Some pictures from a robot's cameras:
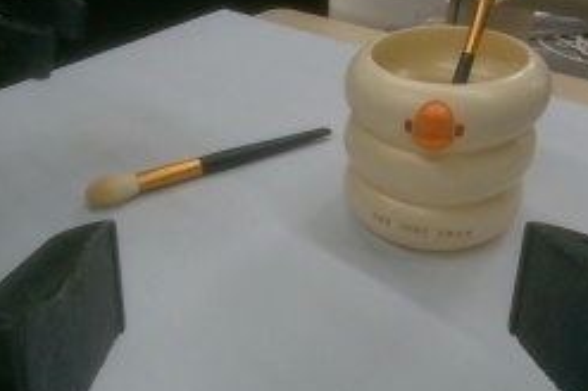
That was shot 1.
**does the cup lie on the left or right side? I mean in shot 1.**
Right

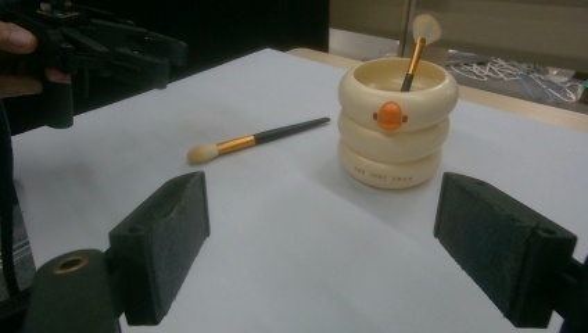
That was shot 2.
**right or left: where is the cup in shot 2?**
Right

